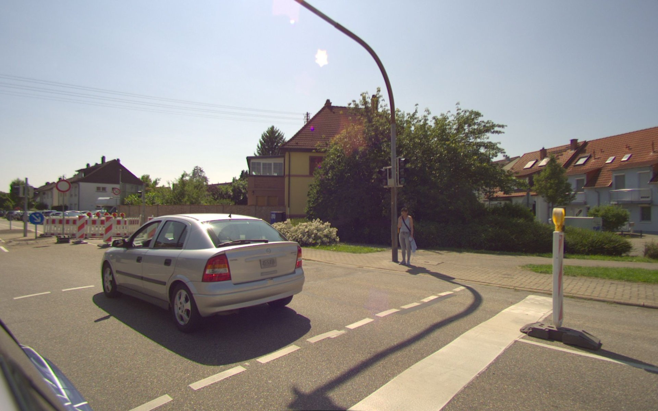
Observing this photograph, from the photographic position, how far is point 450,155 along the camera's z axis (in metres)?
16.5

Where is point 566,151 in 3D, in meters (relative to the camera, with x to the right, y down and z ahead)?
(28.84, -6.15, 40.60)

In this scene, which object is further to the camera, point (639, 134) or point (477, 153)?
point (639, 134)

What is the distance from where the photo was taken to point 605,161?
34.6m

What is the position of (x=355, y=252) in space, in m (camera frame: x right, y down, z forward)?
(1.19, 1.74, 12.80)

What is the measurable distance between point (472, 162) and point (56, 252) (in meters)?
17.2

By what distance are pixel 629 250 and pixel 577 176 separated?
83.2 feet

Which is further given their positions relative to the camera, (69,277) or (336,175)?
(336,175)

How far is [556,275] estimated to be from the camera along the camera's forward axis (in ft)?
26.4

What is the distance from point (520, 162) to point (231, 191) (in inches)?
1605

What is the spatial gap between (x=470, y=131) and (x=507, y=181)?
3.29 m

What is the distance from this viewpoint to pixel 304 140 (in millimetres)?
27874

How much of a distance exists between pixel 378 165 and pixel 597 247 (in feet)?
32.3

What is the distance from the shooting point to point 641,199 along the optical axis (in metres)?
29.2

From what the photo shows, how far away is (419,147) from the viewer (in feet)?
61.2

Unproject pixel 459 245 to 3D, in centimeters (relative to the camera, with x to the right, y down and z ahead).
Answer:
(614, 181, 1549)

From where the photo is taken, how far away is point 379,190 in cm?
1981

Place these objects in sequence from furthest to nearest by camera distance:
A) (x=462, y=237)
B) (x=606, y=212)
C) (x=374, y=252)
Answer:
(x=606, y=212), (x=462, y=237), (x=374, y=252)

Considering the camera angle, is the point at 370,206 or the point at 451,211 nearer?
the point at 451,211

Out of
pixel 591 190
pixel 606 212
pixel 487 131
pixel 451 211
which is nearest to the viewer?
pixel 451 211

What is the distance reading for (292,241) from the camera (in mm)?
4661

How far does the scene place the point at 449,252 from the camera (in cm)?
1349

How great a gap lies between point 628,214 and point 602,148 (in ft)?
39.1
